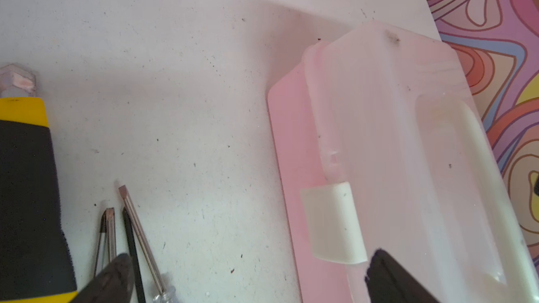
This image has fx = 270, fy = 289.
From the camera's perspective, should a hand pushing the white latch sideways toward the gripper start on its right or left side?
right
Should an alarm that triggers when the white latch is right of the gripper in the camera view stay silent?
no
